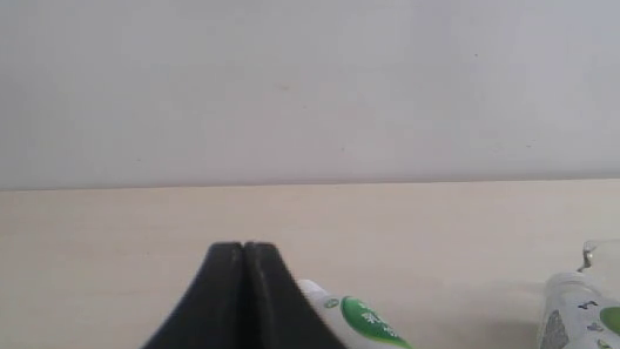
Operator: How far does the bottle located at column 365, row 334 sit from the gripper fingertips?
Robot: 27.4 cm
